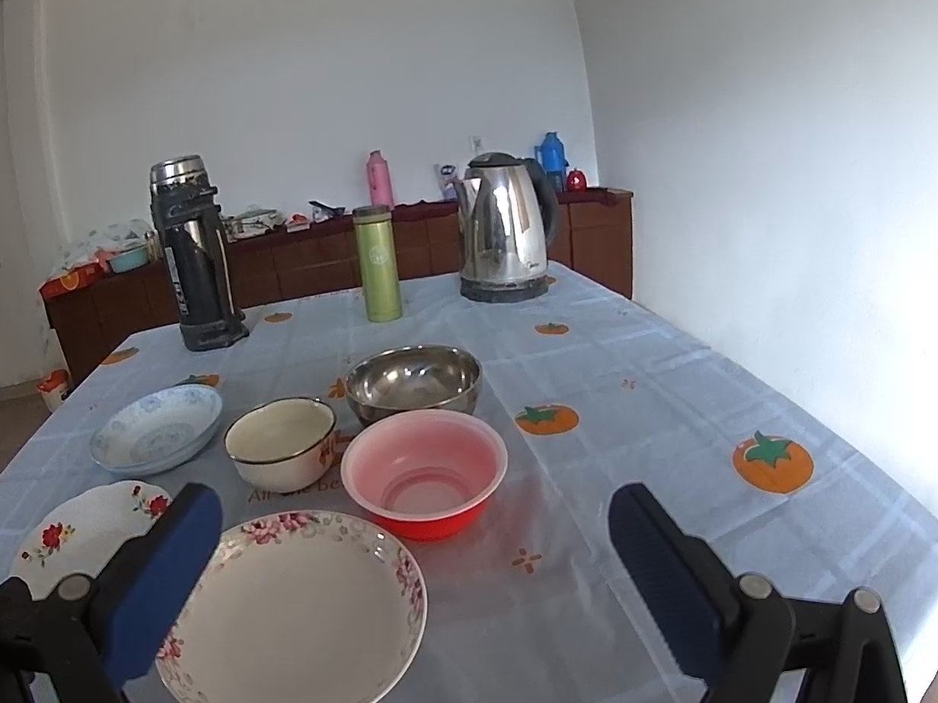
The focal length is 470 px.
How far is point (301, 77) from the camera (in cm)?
237.7
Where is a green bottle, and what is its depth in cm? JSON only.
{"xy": [373, 224], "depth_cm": 70.5}
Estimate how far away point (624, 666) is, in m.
0.198
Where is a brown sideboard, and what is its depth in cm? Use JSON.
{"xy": [280, 265], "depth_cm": 239.9}
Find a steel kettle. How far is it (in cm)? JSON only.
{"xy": [508, 203], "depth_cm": 73.7}
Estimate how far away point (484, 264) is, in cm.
78.5
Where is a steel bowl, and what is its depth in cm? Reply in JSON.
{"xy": [416, 378], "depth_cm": 46.9}
